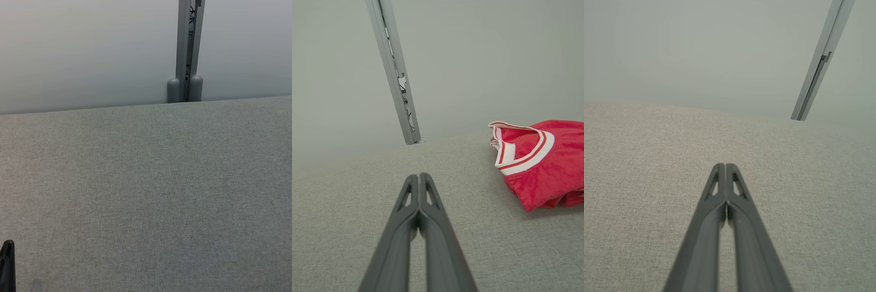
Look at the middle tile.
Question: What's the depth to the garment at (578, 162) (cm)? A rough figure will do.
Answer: around 25 cm

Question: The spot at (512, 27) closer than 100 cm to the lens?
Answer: yes

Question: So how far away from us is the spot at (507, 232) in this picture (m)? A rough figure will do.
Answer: around 0.24 m

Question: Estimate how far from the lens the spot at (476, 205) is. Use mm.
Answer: around 280 mm

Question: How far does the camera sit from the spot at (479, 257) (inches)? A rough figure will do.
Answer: around 9 in

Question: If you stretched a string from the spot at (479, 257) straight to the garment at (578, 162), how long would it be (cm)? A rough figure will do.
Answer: around 16 cm

